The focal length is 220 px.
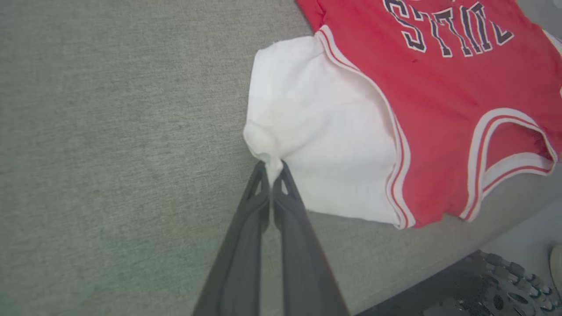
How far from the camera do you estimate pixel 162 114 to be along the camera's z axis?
137mm

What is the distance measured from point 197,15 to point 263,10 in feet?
0.176

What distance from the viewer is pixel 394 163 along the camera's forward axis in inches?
6.16

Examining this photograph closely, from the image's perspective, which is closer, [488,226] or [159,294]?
[159,294]

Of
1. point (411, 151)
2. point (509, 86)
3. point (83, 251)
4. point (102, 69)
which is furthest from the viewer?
point (509, 86)

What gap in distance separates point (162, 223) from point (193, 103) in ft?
0.252

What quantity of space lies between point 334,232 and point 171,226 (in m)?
0.104

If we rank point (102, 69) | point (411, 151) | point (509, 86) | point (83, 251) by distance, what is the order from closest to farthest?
1. point (83, 251)
2. point (102, 69)
3. point (411, 151)
4. point (509, 86)

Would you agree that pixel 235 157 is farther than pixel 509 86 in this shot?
No

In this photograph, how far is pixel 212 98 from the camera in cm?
14.6

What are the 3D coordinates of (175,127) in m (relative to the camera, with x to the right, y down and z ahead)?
(-0.067, -0.016, 0.137)

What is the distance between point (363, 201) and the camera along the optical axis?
15.3 centimetres

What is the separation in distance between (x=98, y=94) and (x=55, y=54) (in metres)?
0.045

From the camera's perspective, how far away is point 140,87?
13.8 centimetres

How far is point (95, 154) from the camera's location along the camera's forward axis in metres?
0.123

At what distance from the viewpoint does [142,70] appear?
14.2cm

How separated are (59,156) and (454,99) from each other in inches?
11.75

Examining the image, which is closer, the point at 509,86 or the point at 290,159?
the point at 290,159

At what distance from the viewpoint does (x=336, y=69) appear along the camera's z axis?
0.169 m

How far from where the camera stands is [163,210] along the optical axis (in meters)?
0.124

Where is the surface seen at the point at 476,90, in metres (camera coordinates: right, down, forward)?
(0.191, -0.060, 0.202)

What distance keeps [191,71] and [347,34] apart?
0.444 ft

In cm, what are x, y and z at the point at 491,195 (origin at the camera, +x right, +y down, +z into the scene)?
(18.9, 3.9, 18.4)
